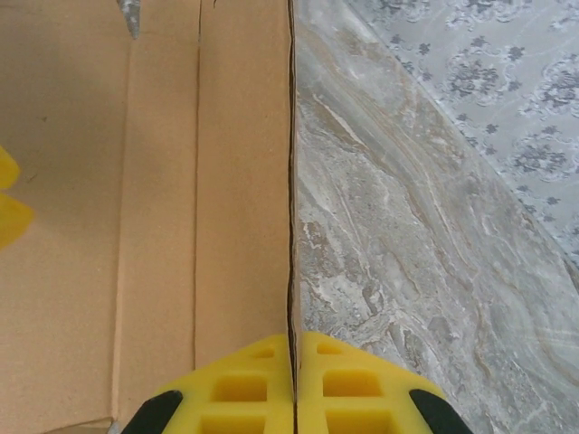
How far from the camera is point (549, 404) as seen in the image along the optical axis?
36.4 centimetres

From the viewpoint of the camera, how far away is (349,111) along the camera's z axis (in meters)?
0.336

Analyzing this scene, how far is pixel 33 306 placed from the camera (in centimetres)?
21.3

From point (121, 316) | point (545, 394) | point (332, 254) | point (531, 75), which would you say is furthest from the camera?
point (545, 394)

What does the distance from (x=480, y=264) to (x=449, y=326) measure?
0.079 metres

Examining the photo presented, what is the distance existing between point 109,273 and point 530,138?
16.46 inches

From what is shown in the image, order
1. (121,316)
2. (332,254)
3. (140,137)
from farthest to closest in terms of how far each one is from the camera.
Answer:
(332,254) > (140,137) > (121,316)

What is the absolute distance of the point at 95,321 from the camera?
223mm

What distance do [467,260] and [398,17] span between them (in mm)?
262

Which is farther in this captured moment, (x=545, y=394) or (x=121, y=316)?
(x=545, y=394)

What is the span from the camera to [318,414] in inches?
2.23

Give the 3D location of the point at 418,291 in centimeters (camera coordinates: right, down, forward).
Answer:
(11.8, 6.9, 32.7)

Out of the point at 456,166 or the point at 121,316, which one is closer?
the point at 121,316

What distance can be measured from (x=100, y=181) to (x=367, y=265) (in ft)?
0.722

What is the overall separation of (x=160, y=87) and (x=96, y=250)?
0.426ft

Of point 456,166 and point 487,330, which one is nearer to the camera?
point 487,330

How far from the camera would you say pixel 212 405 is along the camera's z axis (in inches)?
2.36

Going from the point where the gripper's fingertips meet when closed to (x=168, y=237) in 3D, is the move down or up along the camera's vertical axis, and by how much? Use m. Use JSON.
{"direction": "up", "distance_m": 0.021}

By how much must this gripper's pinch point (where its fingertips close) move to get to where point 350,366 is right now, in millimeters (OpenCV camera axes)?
(11, -5, -22)

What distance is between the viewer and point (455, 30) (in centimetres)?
34.0

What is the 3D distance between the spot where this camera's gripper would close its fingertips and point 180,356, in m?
0.172

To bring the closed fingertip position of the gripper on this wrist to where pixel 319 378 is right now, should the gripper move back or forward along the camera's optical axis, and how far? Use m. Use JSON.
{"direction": "back", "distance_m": 0.025}

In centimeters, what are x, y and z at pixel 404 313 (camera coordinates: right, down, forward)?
(10.2, 8.6, 31.6)

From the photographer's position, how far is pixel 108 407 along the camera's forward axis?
0.216m

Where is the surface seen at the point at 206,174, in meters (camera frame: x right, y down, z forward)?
(-0.059, -0.030, 0.249)

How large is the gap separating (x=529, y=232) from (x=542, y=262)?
0.037m

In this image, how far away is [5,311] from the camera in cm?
20.7
